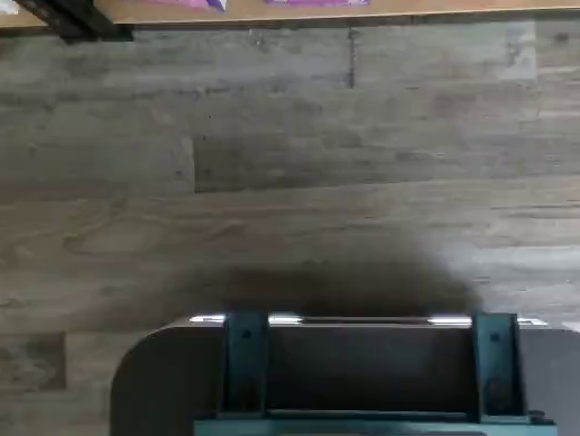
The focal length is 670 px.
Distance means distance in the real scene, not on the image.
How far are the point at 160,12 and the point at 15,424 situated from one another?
62.4 centimetres

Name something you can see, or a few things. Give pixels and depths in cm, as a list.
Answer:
- bottom shelf (401, 5): 91.4 cm

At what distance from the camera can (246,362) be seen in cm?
63.7

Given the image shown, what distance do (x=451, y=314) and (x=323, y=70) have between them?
0.40 m

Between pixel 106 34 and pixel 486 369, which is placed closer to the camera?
pixel 486 369

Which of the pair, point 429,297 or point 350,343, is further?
point 429,297

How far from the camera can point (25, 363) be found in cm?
101.1

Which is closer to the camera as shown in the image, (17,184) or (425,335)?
(425,335)

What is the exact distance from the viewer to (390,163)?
978mm

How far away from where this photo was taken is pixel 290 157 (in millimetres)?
989

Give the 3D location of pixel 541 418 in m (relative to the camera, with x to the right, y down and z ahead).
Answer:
(0.225, 0.179, 0.599)

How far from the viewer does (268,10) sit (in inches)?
36.47

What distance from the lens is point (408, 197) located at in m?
0.97

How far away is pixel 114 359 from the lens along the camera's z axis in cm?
100.1

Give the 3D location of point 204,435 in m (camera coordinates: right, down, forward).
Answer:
(-0.075, 0.190, 0.598)

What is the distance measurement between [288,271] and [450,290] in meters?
0.24

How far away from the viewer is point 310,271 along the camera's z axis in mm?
983

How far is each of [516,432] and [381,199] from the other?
45.6 cm
